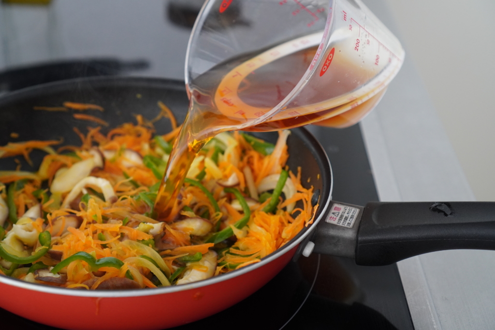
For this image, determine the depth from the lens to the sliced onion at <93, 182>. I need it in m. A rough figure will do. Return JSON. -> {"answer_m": 0.55}
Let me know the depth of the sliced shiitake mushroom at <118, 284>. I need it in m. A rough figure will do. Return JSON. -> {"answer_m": 0.43}
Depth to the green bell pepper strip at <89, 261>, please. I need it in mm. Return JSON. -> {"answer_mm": 434}
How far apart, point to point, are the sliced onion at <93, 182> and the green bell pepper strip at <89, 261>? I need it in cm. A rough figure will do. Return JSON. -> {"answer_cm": 13}
